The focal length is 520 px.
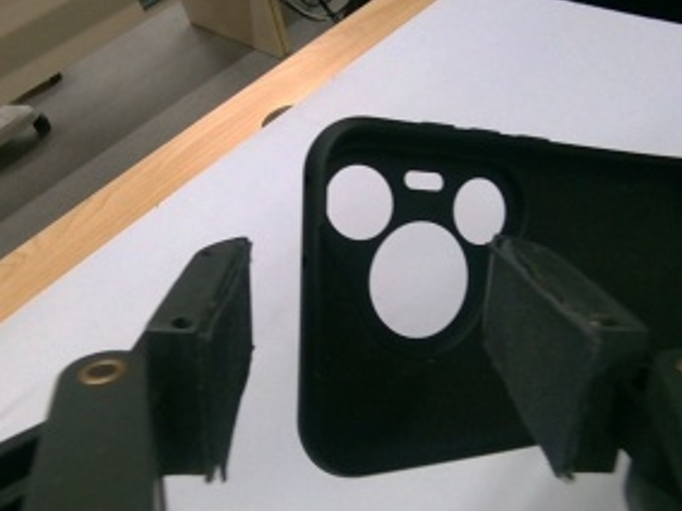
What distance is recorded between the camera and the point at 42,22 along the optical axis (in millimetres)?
1184

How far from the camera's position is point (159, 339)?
0.070 m

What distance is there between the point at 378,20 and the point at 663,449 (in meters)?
0.577

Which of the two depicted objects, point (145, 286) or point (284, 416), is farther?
point (145, 286)

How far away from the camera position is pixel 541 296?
79 millimetres

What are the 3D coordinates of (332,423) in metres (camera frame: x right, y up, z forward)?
(-0.002, -0.037, 0.115)

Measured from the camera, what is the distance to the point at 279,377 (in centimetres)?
30.1

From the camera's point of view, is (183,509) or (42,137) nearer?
(183,509)

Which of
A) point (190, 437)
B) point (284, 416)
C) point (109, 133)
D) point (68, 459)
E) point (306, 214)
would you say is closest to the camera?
point (68, 459)

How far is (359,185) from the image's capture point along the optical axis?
38.5 centimetres

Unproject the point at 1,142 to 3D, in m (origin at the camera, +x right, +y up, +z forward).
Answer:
(-1.090, 0.362, 1.605)

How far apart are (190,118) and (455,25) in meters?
1.276

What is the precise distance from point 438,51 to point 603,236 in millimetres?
365

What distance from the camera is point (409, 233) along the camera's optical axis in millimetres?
349

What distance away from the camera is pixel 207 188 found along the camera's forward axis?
0.414 metres

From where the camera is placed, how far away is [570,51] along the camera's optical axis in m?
0.434

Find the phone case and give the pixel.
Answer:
(474, 308)

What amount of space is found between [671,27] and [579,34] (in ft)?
0.223
